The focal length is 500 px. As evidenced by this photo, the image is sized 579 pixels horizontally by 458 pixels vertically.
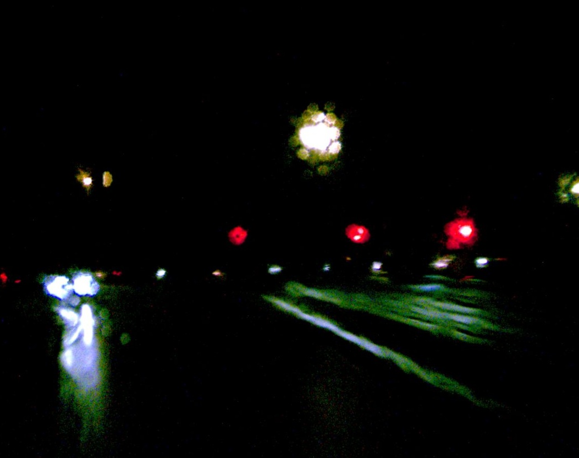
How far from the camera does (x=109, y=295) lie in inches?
1031

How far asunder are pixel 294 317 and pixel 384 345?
545 centimetres

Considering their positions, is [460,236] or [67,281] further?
[460,236]

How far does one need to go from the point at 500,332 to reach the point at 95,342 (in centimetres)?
859

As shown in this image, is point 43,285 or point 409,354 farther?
point 43,285

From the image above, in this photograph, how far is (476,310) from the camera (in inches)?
228

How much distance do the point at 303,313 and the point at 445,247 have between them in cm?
2955

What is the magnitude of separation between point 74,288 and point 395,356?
19.6m

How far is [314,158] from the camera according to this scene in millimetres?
54743

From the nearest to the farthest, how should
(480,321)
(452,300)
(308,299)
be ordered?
(480,321)
(452,300)
(308,299)

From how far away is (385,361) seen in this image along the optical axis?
7.68 m

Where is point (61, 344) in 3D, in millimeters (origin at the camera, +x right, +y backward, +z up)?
(-5174, -10668, -2620)

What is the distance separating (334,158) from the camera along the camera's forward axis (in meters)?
17.4

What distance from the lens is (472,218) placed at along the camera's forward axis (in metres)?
40.7

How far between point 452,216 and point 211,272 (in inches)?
1499

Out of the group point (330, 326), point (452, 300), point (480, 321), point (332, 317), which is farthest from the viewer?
point (332, 317)

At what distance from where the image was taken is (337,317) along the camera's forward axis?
12.1 m

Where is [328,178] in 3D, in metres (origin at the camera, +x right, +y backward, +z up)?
(1.29, -17.63, 1.68)

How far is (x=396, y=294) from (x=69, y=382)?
5.17 metres

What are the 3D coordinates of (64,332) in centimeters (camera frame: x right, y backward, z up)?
(-579, -1215, -267)

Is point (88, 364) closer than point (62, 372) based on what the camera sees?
No

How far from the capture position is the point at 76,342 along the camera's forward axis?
10864 millimetres

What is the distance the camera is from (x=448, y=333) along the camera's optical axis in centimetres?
655
